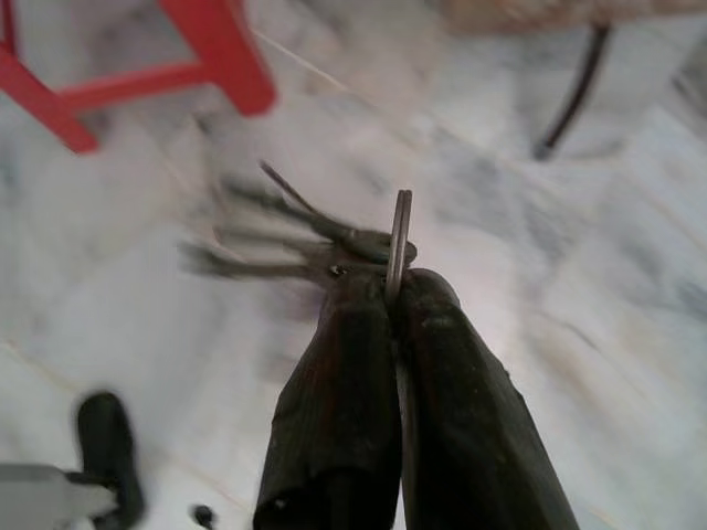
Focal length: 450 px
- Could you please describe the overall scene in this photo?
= Two dark gripper jaws reach in from the bottom of the view, with a thin metal piece between them and a blurred, dark object with several thin prongs at their tips. Below is a pale, marble-patterned floor with grey veining. Parts of some furniture show along the top, and a grey piece with a black end shows at the lower left.
- Between point (363, 163) and the marble floor near (574, 277), how far is it (inches)?
= 14.1
- Tell me whether the marble floor near (574, 277) is closer to the camera than point (377, 360). (yes/no)
= No.
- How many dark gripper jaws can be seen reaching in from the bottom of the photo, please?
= Two jaws.
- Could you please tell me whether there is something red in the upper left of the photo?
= Yes, there is.
